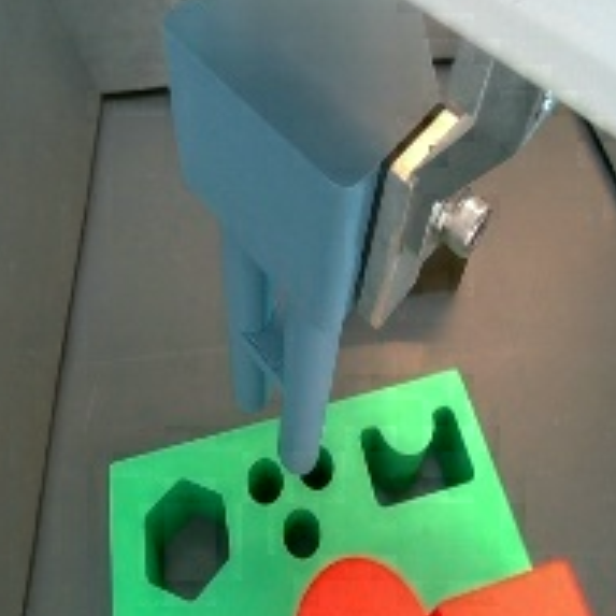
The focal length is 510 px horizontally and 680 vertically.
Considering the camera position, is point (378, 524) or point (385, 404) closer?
point (378, 524)

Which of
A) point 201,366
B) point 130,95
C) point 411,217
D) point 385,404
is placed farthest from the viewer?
point 130,95

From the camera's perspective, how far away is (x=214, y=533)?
0.334m

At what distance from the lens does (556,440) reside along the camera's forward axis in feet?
1.248

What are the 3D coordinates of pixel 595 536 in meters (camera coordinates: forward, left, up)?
(0.351, -0.188, -0.113)

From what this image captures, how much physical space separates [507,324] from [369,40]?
1.061ft

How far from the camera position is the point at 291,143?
12.5cm

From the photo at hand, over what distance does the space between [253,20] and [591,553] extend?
0.341m

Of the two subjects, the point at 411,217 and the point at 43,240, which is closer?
the point at 411,217

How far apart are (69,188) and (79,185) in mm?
12

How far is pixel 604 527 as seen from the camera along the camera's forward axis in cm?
35.5

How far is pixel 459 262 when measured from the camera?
0.413m

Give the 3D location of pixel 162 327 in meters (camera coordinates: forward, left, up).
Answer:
(0.408, 0.120, -0.012)

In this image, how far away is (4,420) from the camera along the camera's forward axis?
0.331 m

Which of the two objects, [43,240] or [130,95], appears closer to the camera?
[43,240]

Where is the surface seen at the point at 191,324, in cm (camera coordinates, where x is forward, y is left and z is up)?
(41.1, 9.6, -1.0)

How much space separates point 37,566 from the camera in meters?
0.322

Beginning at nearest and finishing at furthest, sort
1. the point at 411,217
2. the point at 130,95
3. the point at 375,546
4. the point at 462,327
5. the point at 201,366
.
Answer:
the point at 411,217, the point at 375,546, the point at 201,366, the point at 462,327, the point at 130,95

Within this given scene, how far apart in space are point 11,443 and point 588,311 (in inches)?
17.63

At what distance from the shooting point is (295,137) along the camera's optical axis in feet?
0.414

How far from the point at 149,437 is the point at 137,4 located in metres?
0.352

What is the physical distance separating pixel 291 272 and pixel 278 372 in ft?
0.193

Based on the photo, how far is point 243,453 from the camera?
1.024 feet
